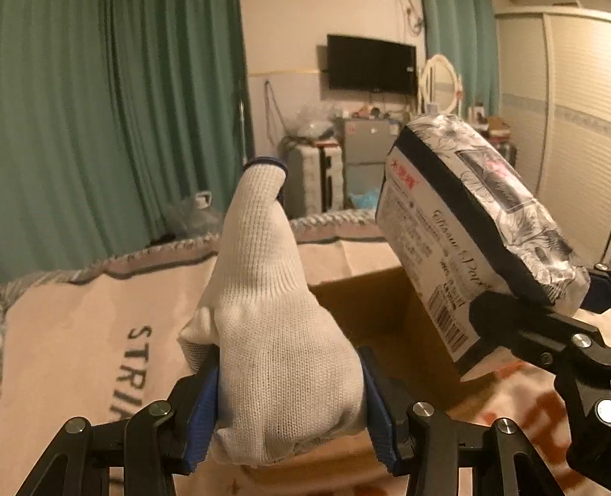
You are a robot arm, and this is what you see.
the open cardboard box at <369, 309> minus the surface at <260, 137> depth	-164.6 cm.
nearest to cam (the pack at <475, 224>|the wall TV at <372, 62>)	The pack.
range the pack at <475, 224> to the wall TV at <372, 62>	223.1 cm.
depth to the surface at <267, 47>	171.0 cm.
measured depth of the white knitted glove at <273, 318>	9.9 cm.
